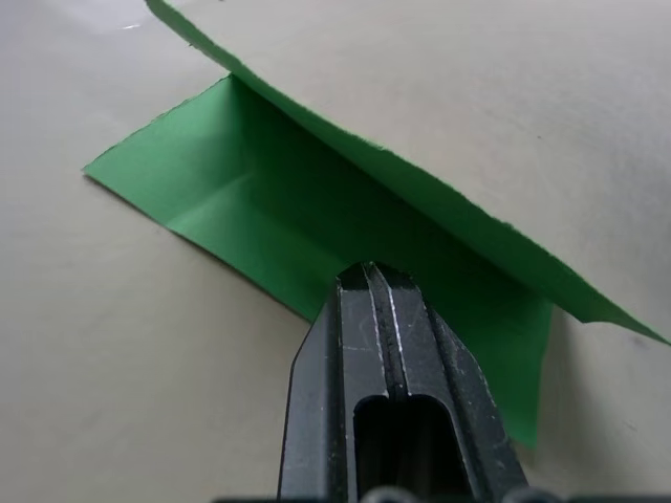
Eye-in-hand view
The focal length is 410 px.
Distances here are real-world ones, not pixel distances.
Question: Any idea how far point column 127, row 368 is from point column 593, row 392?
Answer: Somewhere around 0.119 meters.

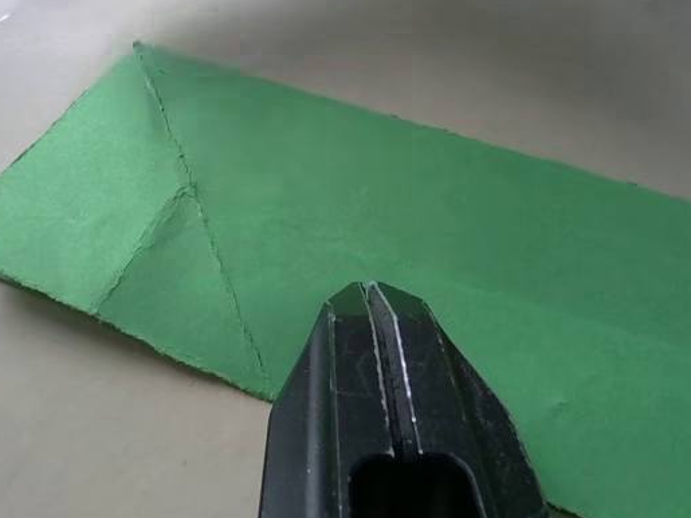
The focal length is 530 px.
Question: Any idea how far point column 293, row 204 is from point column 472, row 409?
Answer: Somewhere around 0.064 meters.

